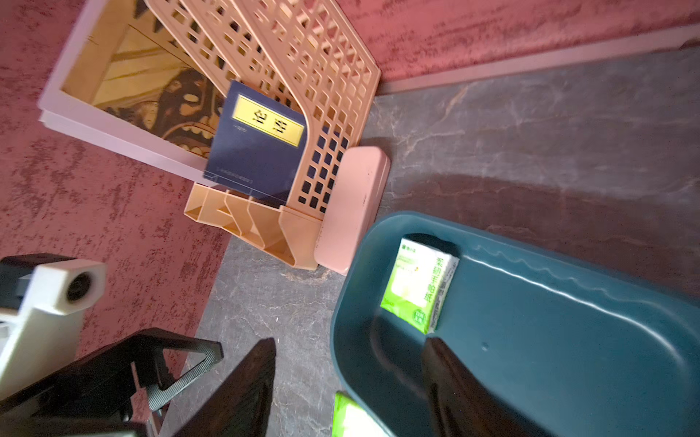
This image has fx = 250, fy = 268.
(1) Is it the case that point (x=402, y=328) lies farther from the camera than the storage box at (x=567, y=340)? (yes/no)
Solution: Yes
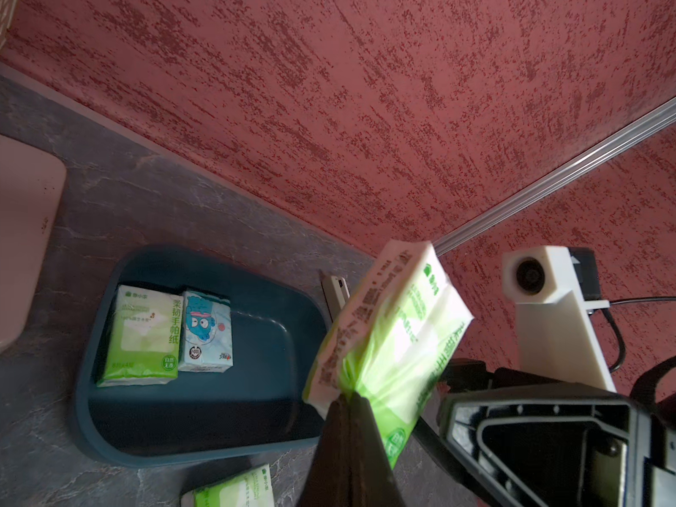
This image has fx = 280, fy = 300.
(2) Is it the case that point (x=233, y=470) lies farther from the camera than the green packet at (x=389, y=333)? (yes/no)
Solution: Yes
